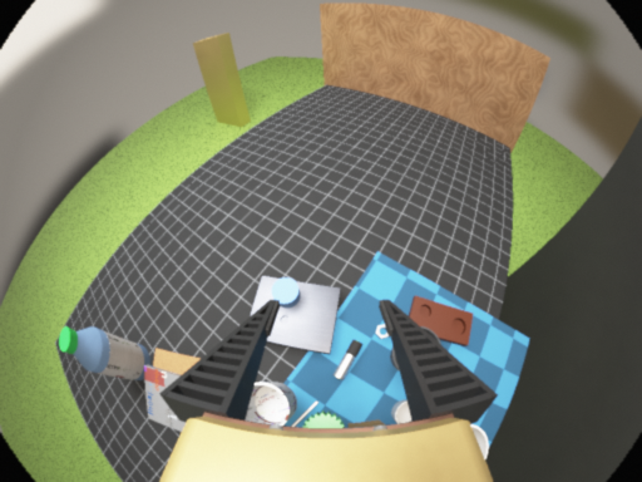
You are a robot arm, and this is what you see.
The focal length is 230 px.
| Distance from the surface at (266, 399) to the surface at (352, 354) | 11.6 centimetres |
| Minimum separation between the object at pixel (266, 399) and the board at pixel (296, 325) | 4.7 centimetres |
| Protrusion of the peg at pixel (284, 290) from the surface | 1.9 centimetres |
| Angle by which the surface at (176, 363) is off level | 0° |
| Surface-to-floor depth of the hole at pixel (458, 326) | 0.7 centimetres |
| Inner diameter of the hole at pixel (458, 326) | 2.3 centimetres |
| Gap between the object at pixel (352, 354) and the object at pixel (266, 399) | 5.1 centimetres |
